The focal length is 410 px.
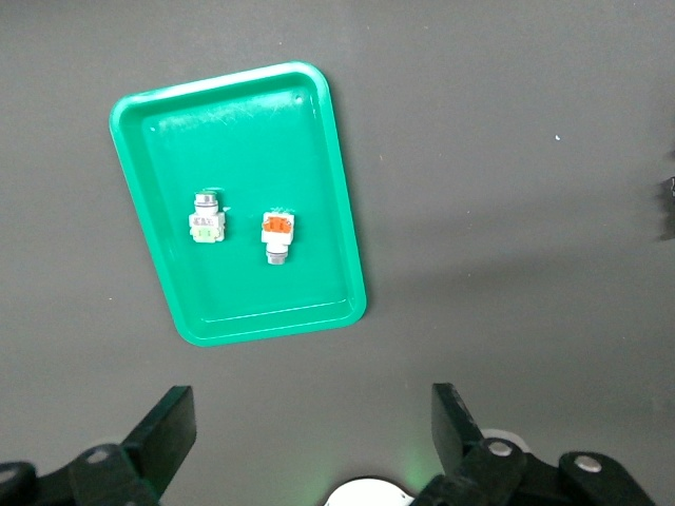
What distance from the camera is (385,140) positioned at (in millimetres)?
500

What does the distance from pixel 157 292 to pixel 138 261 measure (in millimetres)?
50

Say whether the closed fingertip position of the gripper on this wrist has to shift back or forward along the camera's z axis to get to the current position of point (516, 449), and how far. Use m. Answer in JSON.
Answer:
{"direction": "back", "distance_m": 0.060}

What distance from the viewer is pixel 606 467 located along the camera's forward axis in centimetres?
9.4

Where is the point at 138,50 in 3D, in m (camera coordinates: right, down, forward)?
(-0.238, -0.244, 0.477)

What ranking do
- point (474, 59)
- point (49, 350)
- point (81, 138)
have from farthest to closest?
point (49, 350) > point (81, 138) > point (474, 59)

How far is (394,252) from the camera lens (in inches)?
21.41

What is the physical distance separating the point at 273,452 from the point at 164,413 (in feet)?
1.950

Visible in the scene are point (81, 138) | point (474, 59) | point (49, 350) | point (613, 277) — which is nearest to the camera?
point (474, 59)

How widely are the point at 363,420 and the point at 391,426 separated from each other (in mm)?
46

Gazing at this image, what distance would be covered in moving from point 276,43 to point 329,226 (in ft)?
0.737

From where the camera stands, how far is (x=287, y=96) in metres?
0.487

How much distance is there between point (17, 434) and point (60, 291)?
283mm

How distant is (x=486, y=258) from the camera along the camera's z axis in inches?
21.37

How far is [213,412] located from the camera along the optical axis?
0.635m

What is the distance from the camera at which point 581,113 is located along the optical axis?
1.583 feet

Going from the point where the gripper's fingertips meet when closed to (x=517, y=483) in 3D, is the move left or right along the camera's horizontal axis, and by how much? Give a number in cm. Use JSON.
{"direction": "right", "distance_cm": 5.2}

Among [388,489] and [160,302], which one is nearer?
[160,302]

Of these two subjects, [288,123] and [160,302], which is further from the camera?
[160,302]

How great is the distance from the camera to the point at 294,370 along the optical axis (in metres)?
0.606

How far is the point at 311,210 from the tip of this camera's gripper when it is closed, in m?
0.387

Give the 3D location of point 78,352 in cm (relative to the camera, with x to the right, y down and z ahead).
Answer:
(-39.3, 14.3, 60.8)

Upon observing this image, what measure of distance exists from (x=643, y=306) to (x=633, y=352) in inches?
2.86

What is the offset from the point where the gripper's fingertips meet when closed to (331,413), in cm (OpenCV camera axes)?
(-0.3, 17.8, 46.3)

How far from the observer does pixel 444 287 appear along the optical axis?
557mm

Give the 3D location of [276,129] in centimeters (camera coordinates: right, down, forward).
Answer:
(-7.8, -15.7, 50.0)
